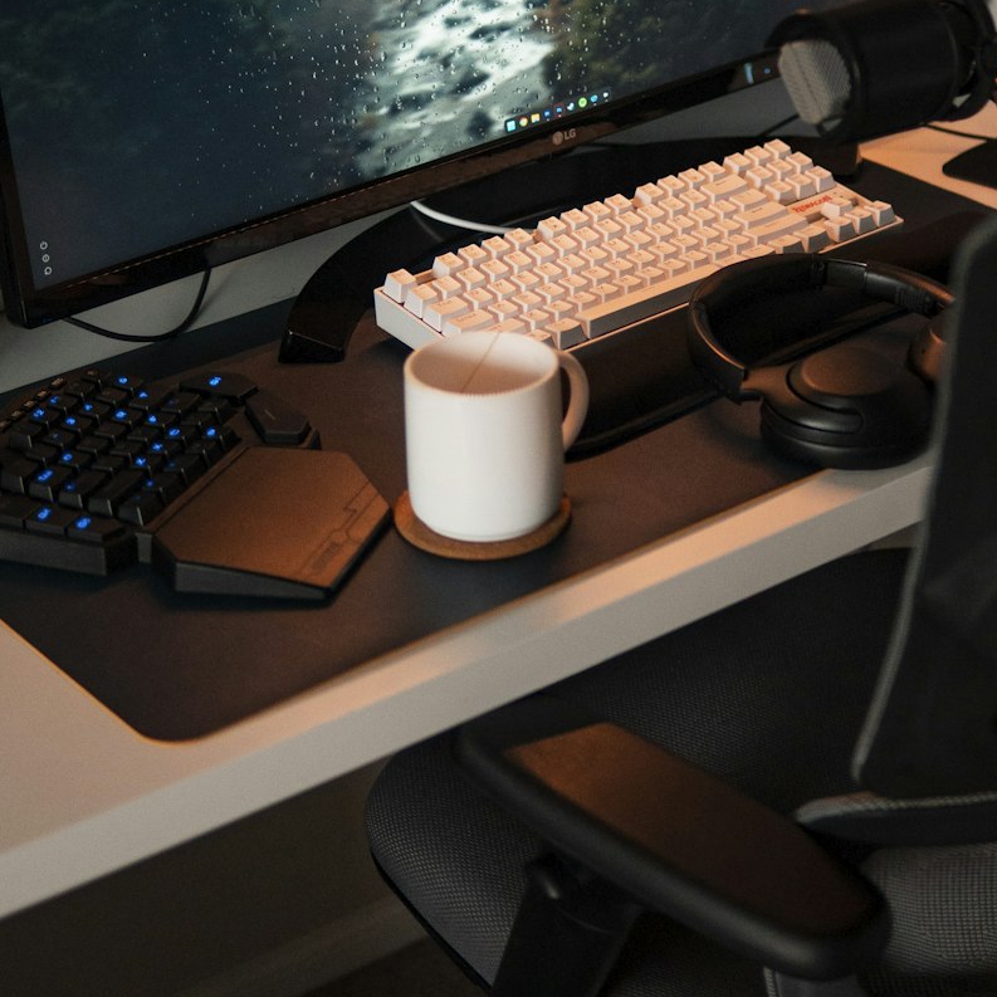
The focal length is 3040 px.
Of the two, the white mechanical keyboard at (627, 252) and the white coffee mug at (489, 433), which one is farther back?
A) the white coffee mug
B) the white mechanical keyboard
B)
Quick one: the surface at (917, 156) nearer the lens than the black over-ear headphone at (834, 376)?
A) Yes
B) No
B)
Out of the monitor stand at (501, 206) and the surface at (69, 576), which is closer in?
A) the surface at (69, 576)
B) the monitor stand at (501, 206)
A)
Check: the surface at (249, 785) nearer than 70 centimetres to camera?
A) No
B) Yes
A)
